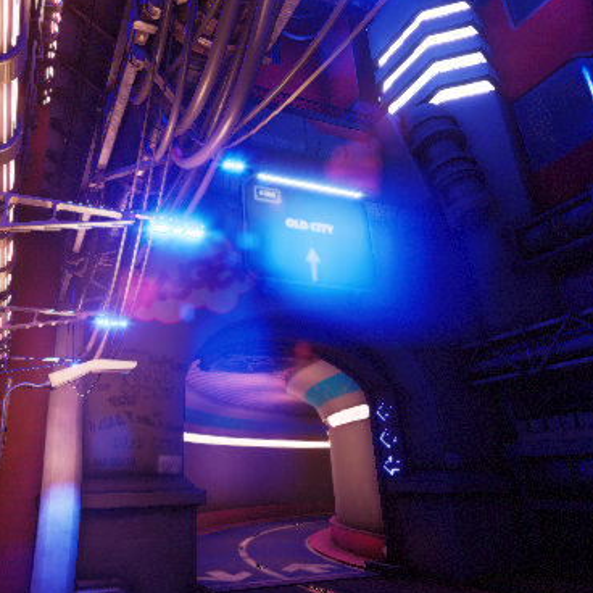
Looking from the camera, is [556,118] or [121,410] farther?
[556,118]

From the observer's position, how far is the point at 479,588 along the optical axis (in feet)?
81.7

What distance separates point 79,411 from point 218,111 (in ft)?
46.6

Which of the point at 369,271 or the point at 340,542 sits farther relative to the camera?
the point at 340,542

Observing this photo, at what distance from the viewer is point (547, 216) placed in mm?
29803

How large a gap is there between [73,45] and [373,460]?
28343 mm

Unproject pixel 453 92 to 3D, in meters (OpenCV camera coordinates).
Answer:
(10.80, -14.36, 36.29)

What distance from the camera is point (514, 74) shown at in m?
34.7

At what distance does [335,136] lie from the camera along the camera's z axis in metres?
34.0

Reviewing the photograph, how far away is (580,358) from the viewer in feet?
79.8

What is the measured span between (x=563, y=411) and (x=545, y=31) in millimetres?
22988

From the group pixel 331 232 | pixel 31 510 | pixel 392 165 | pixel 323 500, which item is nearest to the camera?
pixel 31 510

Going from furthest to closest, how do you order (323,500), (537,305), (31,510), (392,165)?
(323,500) > (392,165) > (537,305) > (31,510)

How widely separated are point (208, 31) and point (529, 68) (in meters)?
32.5

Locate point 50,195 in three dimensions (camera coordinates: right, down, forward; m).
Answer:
(-10.19, -4.17, 19.91)

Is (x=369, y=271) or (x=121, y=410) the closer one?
(x=121, y=410)

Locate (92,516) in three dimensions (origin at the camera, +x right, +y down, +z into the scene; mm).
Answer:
(-7374, 7787, 18654)

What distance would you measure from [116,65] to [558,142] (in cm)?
2922

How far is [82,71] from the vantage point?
12839 mm

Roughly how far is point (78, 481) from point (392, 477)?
19.0 meters

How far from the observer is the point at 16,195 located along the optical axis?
5918 millimetres

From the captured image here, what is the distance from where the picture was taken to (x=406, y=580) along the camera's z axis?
26.6m

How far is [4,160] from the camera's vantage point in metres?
6.85
